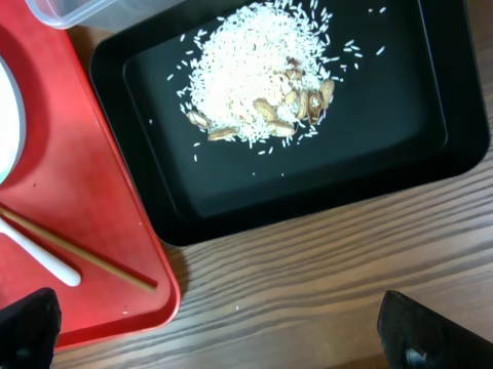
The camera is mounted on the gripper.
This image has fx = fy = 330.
> Determine how far the end effector tips are from the black tray at x=407, y=134. [mm] Just the number.
250
